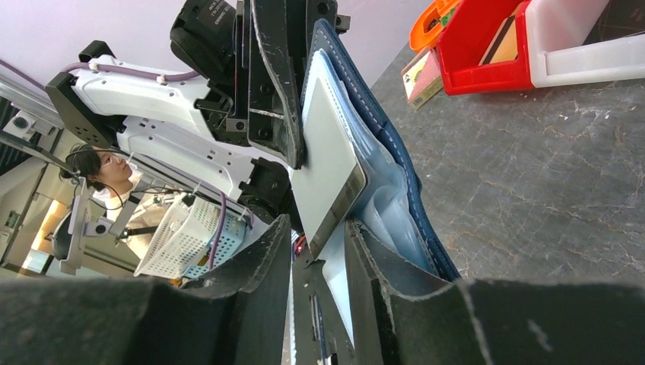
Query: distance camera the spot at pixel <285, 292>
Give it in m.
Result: 0.120 m, roughly.
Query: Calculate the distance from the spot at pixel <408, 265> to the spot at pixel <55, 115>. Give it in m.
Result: I get 0.904 m.
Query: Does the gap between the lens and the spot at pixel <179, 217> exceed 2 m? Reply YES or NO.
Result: NO.
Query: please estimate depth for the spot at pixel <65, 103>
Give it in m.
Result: It's roughly 0.404 m from the lens.
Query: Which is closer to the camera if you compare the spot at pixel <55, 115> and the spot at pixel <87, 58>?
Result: It looks like the spot at pixel <87, 58> is nearer.
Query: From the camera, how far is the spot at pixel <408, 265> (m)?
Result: Its depth is about 0.088 m.
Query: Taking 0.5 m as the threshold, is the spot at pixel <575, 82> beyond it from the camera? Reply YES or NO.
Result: NO.
